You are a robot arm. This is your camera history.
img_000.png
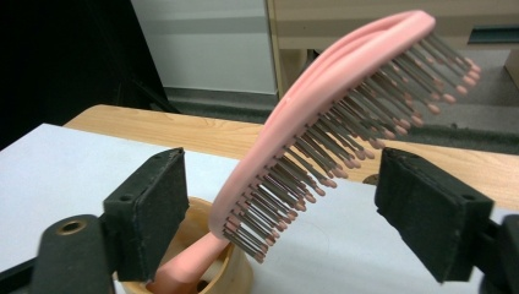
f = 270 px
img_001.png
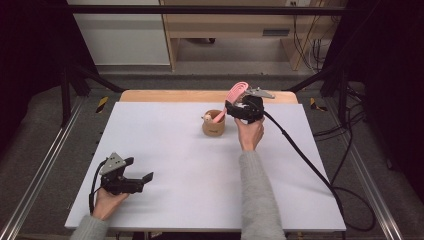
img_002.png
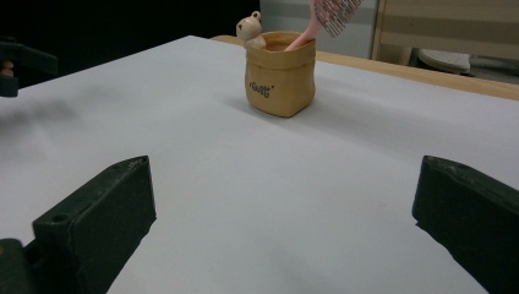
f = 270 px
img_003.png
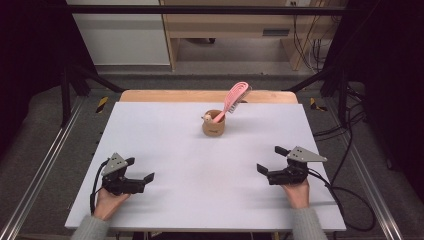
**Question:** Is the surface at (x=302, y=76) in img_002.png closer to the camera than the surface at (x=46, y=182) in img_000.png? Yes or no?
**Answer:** Yes.

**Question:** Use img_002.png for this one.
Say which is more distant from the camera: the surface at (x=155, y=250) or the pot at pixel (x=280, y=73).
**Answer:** The pot at pixel (x=280, y=73).

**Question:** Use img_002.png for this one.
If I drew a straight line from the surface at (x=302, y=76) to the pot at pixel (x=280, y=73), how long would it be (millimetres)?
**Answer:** 26 millimetres.

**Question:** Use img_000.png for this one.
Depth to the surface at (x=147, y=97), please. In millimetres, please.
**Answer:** 1458 millimetres.

